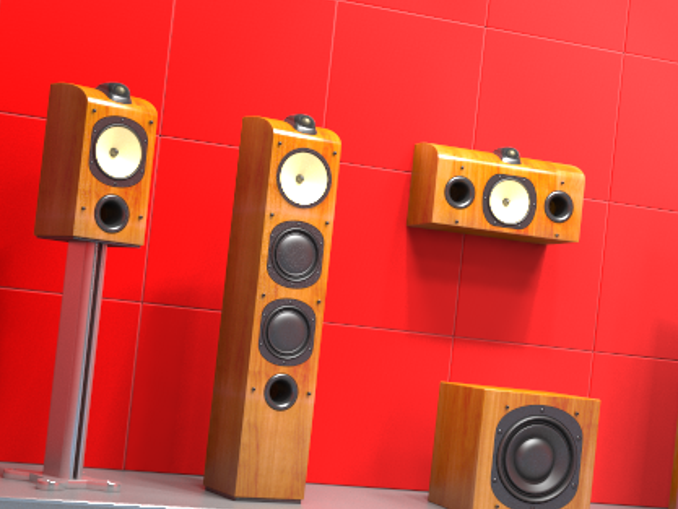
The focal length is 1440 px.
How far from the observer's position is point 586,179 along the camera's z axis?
474 centimetres

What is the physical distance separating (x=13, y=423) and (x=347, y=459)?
102 centimetres

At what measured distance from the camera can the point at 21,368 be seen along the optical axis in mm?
4198

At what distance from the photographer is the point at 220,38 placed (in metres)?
4.39

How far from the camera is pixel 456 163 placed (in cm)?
436

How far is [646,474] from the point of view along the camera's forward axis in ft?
15.7

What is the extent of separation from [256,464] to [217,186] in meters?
0.96

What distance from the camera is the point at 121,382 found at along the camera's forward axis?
4.28 metres

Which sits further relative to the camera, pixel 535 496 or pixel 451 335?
pixel 451 335

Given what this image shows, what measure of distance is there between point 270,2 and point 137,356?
115 cm

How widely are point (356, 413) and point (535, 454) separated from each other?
704 millimetres

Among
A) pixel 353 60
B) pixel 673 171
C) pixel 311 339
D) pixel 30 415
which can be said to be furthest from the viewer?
pixel 673 171

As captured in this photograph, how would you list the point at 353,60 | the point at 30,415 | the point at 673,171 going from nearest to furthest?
the point at 30,415 → the point at 353,60 → the point at 673,171

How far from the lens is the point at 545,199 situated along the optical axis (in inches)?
185

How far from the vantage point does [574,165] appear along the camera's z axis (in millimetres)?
4729

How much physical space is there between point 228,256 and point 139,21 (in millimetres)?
804

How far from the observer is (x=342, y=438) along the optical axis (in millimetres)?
4475

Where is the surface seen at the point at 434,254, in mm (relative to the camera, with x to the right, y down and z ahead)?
(306, 1, 4580)

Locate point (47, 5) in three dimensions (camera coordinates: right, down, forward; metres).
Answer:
(-0.84, -0.72, 4.25)

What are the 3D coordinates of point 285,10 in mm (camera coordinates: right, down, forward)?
(-163, -745, 4455)

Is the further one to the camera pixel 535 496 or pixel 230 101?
pixel 230 101

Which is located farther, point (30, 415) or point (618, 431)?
point (618, 431)

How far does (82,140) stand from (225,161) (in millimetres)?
760
